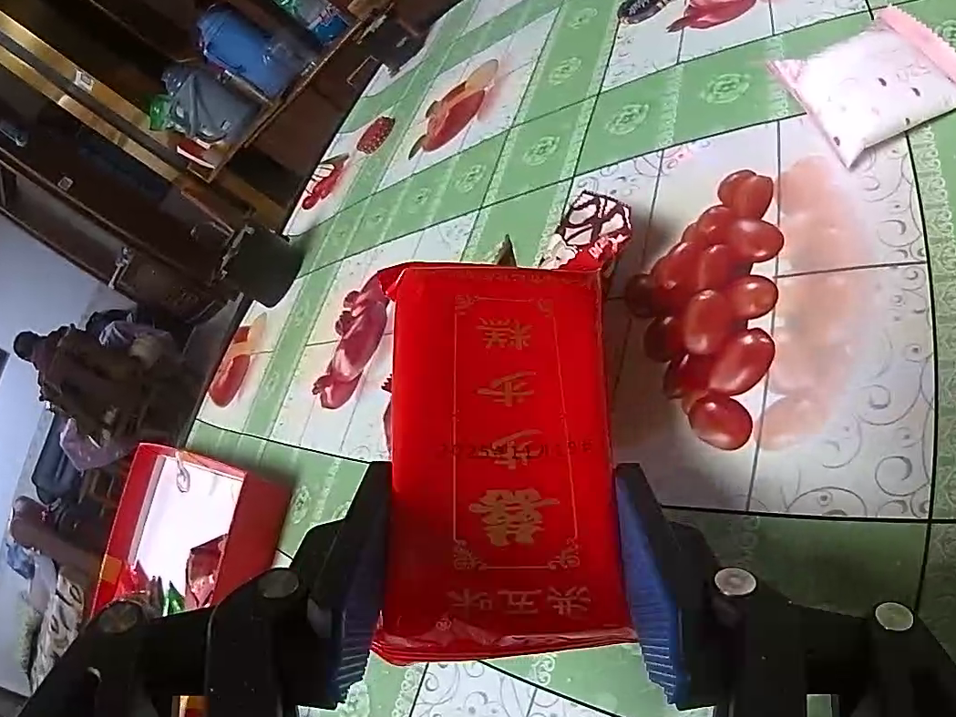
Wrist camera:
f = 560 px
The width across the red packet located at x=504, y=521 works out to 1.8 inches.
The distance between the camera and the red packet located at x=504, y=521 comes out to 4.3 inches.
